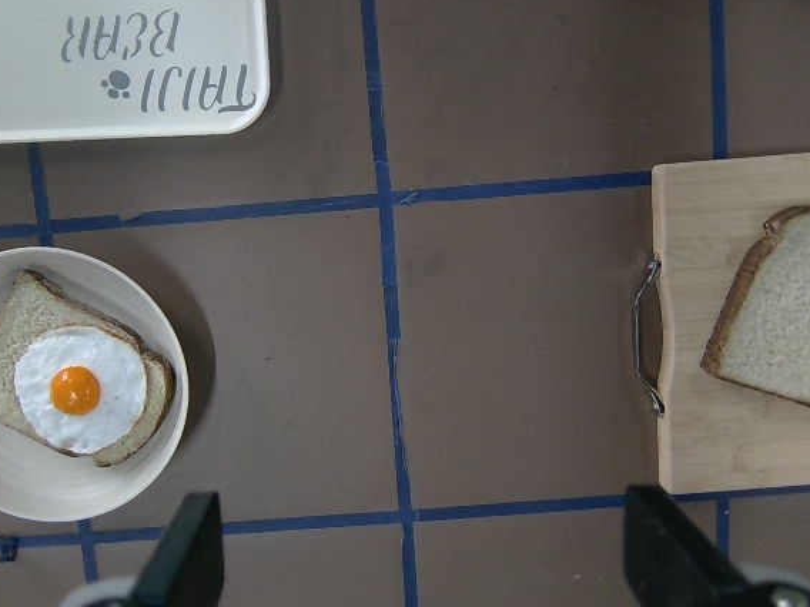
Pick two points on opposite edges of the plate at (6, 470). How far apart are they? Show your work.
Real size ~ 19.5 cm
Opposite edges: (49, 248), (49, 520)
Apparent size = 520 - 248 = 272 px
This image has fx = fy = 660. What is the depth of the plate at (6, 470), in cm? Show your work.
Depth = focal length * real size / apparent size = 660 * 19.5 / 272 = 47.3 cm
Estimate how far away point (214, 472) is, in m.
0.492
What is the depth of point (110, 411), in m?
0.459
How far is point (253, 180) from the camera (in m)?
0.467
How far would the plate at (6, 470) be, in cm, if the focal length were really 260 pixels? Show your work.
Depth = focal length * real size / apparent size = 260 * 19.5 / 272 = 18.6 cm
